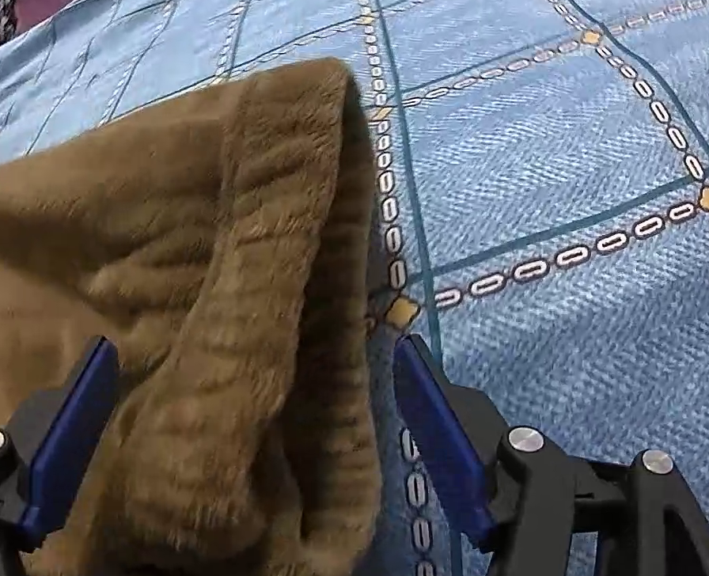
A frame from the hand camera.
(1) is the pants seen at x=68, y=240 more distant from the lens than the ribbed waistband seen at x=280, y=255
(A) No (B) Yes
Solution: B
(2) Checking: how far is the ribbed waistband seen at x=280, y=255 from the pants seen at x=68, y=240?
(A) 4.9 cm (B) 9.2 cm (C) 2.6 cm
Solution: B
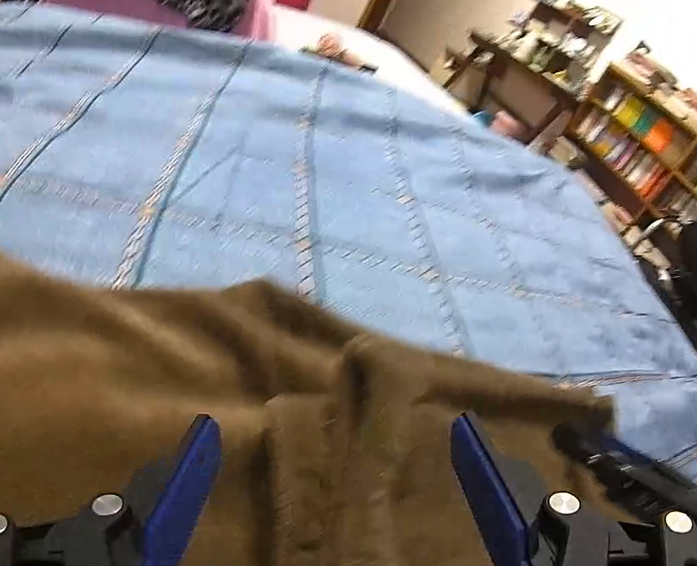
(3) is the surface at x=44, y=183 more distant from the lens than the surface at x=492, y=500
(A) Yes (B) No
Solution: A
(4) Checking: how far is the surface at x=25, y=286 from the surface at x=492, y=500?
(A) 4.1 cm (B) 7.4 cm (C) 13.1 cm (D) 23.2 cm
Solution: D
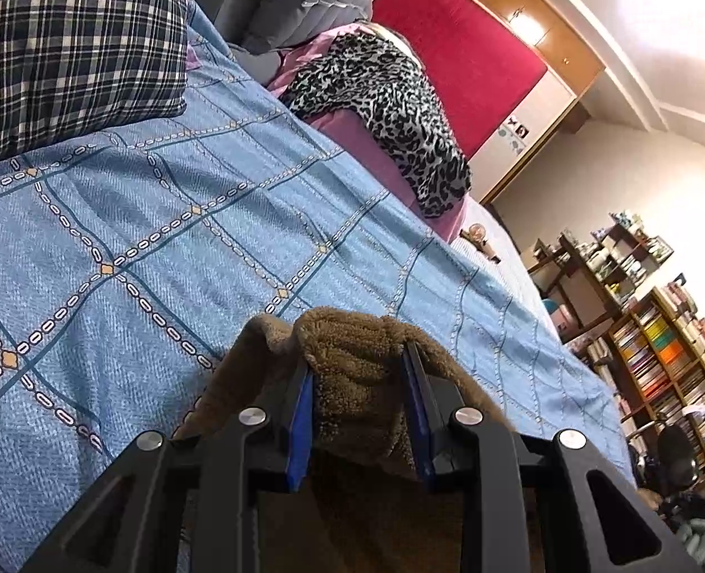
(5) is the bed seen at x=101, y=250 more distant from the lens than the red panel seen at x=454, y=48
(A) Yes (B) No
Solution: B
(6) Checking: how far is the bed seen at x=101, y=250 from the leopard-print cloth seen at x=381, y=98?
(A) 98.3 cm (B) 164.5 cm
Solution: A
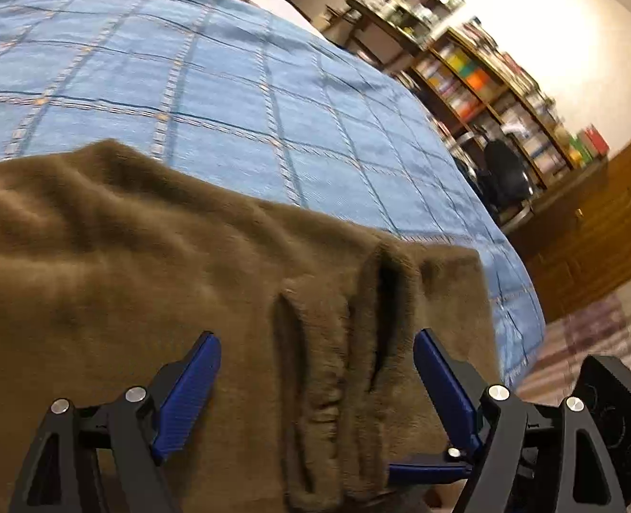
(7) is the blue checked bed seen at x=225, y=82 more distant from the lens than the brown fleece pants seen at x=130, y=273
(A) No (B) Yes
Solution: B
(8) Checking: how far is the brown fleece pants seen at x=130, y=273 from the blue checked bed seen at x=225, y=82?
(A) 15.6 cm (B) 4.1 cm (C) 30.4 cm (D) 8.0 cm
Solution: C
